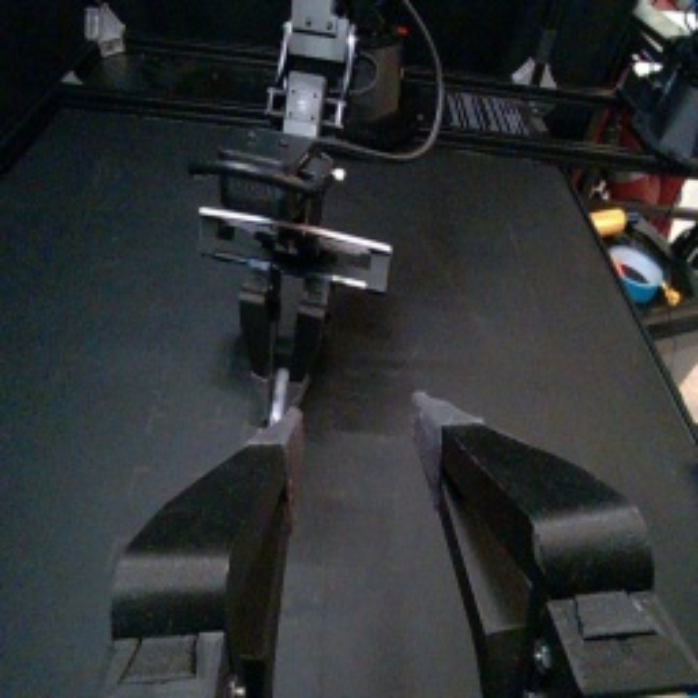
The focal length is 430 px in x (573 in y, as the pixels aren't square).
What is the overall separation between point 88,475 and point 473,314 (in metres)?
0.34

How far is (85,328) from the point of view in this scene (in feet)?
1.20

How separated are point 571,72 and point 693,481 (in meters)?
0.58

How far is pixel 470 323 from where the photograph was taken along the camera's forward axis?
0.41 m

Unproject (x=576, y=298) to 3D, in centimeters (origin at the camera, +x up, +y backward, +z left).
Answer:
(4.4, -44.6, -24.0)

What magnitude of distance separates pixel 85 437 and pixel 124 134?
35.9 centimetres

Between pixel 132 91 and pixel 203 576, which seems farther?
pixel 132 91

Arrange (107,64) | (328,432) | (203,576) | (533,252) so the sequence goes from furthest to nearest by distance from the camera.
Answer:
(107,64) → (533,252) → (328,432) → (203,576)

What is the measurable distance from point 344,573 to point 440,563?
0.06m

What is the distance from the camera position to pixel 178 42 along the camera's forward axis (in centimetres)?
69.9

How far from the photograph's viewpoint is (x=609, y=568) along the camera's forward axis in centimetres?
6.1

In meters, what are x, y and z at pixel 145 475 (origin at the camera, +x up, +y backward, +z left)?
(-0.064, -0.298, 0.142)

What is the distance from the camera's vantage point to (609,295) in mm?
452

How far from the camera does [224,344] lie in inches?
14.50

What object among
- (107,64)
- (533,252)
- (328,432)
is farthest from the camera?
(107,64)

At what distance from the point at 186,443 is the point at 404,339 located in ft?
0.65

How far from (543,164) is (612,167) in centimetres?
9.6

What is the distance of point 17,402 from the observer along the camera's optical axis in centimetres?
32.2

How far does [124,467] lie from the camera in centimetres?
29.9

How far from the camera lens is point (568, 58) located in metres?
0.71

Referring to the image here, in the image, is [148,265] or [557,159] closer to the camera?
[148,265]

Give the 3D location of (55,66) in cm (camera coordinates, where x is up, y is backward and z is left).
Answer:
(31.3, -61.3, 42.5)

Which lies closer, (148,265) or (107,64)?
(148,265)
